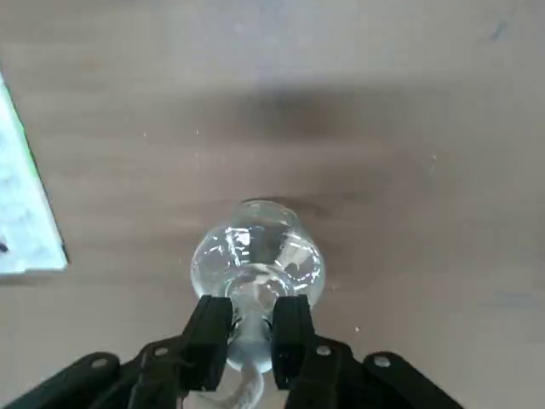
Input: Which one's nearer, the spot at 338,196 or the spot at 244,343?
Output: The spot at 244,343.
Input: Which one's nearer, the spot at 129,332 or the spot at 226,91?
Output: The spot at 226,91.
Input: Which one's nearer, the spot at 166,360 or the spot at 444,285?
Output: The spot at 166,360.
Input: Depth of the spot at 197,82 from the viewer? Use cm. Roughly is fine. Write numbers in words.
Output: Nineteen centimetres.
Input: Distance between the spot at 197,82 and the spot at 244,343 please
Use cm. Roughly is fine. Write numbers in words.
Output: Fifteen centimetres.
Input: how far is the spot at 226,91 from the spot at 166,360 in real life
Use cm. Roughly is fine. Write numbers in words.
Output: Fifteen centimetres.
